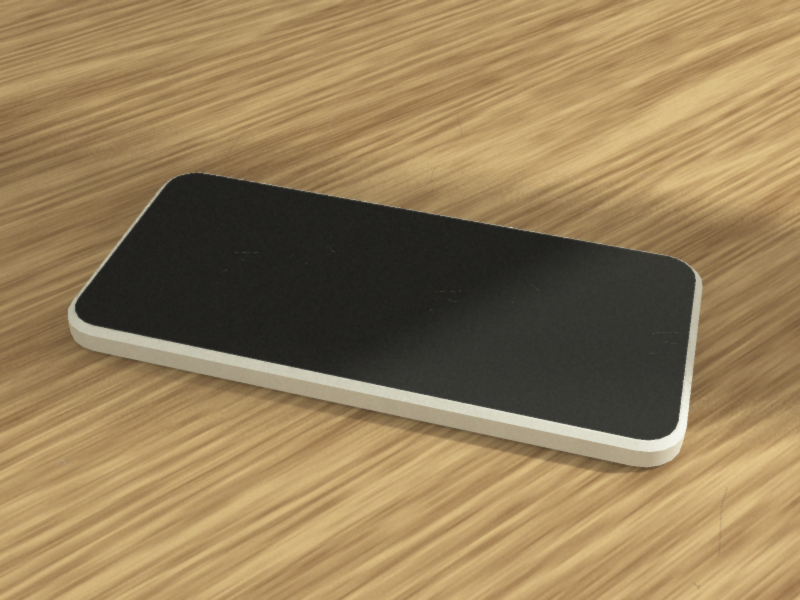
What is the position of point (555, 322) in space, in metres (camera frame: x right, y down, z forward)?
(0.038, 0.006, 0.285)

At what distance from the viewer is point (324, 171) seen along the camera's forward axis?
1.144 feet

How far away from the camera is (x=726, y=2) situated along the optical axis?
446 mm

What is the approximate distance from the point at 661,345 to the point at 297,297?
9.0 cm

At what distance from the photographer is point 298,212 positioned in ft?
1.043

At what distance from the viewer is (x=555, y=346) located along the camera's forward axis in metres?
0.278

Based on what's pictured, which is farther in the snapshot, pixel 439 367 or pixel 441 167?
pixel 441 167

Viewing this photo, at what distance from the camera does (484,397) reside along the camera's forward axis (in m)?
0.264

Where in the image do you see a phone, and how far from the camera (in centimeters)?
(405, 315), 28.5 centimeters

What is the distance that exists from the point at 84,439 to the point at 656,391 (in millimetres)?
131

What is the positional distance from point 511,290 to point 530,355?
2.5 centimetres

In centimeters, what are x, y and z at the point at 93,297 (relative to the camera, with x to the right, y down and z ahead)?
(-7.6, -0.1, 28.8)

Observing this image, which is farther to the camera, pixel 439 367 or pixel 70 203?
pixel 70 203

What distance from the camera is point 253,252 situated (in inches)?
11.94

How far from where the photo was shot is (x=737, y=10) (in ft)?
1.447

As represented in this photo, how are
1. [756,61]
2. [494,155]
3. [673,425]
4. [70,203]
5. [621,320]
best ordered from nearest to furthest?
1. [673,425]
2. [621,320]
3. [70,203]
4. [494,155]
5. [756,61]

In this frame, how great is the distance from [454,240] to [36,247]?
11.4cm

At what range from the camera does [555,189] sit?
0.344 metres
